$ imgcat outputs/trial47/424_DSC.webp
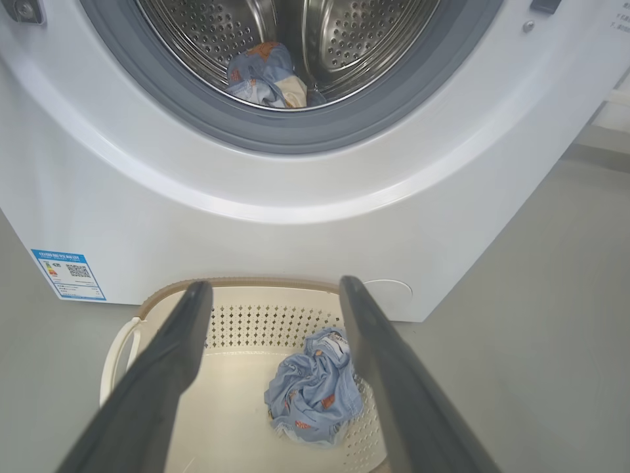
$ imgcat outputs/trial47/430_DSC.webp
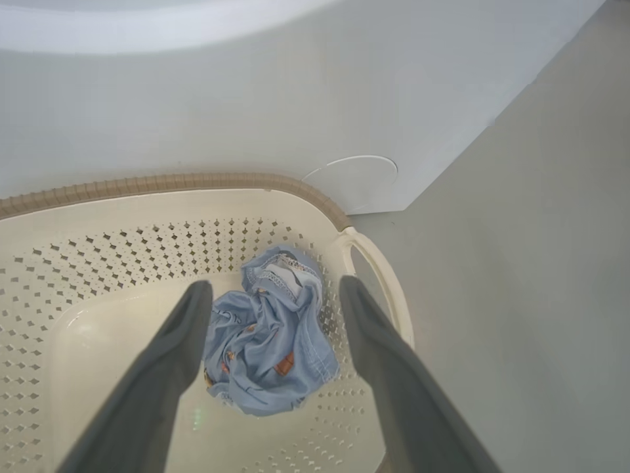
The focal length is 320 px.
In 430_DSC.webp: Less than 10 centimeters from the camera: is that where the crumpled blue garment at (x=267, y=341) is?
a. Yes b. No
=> b
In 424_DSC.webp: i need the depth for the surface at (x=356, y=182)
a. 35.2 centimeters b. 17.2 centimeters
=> a
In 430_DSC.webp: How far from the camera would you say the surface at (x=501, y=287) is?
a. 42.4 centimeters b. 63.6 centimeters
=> a
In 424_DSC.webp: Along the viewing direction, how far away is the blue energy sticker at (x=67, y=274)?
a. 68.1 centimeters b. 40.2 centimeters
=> b
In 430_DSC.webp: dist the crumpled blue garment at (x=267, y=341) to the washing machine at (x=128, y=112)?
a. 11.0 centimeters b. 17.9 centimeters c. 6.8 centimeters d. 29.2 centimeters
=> b
